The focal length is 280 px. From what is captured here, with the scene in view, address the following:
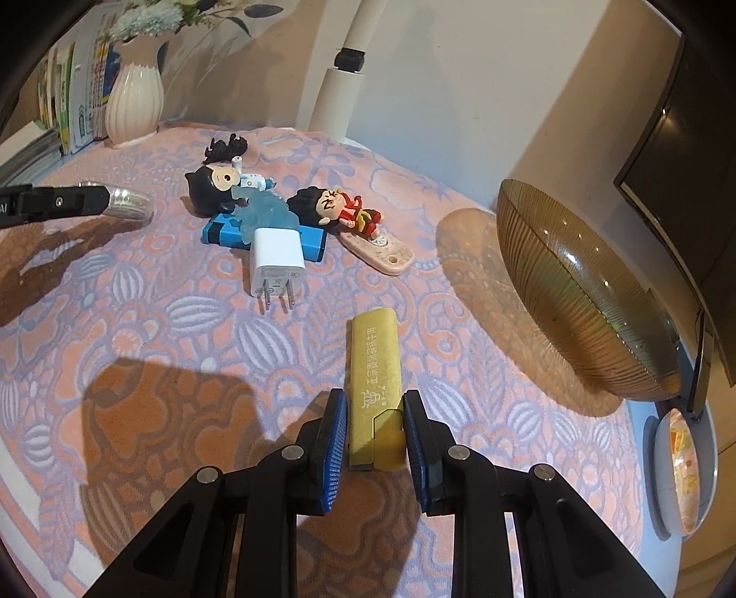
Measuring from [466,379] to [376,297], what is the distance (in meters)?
0.072

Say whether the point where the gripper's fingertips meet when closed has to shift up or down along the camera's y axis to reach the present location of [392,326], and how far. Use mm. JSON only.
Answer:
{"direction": "up", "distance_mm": 36}

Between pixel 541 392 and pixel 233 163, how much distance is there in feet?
0.911

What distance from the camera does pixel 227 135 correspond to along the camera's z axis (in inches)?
9.67

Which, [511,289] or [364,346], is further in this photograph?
[511,289]

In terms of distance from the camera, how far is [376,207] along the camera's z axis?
0.238 meters

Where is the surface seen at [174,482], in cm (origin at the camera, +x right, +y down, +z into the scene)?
(-7.5, 6.0, 7.6)

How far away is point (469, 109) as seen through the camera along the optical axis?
28.2 centimetres

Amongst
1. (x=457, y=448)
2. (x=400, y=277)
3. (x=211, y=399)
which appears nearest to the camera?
(x=457, y=448)

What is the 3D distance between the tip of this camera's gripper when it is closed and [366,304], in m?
0.060

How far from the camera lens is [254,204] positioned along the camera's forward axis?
148 millimetres

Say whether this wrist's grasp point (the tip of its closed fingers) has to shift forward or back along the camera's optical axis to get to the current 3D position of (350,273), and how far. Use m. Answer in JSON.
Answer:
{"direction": "forward", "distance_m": 0.047}

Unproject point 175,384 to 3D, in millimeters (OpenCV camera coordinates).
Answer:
(-85, 26, 100)

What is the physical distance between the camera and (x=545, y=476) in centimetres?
6.1

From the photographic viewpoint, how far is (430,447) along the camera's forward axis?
81 millimetres

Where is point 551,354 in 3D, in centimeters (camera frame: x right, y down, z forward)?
(14.2, 2.3, 19.1)

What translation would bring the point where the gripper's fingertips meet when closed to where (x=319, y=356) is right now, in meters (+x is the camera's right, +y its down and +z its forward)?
(-0.026, -0.022, 0.004)

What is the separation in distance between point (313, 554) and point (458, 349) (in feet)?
0.439

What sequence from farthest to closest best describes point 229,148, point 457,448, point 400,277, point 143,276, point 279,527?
point 229,148, point 400,277, point 143,276, point 457,448, point 279,527

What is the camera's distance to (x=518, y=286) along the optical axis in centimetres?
18.8

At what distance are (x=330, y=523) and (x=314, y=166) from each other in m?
0.270

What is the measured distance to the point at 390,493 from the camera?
0.339 feet

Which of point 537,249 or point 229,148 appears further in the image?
point 229,148

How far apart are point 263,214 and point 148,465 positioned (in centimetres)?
14.0

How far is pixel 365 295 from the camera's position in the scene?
0.553 feet

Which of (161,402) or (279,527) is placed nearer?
(279,527)

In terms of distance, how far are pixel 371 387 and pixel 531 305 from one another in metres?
0.131
